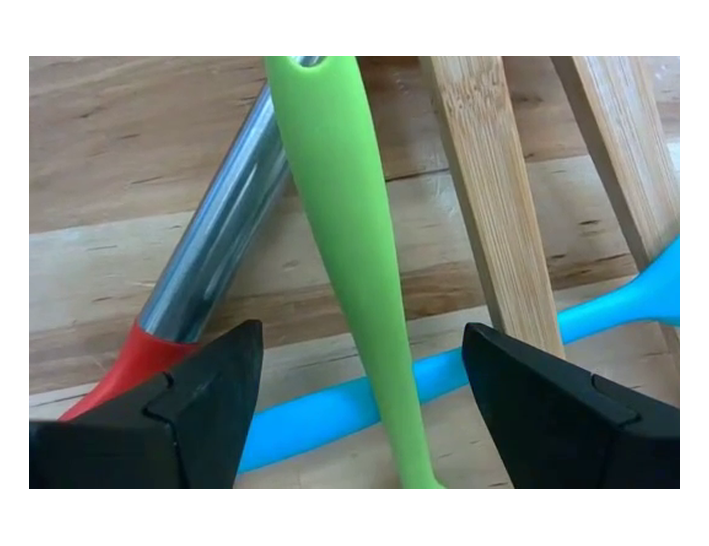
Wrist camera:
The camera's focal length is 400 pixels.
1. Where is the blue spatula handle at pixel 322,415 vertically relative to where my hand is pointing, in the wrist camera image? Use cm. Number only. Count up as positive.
-2.2
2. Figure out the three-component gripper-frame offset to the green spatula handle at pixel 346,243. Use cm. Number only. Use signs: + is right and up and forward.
[-0.6, 3.4, -2.2]
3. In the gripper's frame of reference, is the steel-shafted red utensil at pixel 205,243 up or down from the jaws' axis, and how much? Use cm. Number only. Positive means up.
3.0
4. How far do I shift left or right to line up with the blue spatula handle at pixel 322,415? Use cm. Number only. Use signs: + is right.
-1.1
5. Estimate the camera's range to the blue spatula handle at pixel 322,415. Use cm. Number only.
11.4
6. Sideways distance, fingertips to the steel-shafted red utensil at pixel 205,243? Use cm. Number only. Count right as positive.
-3.8
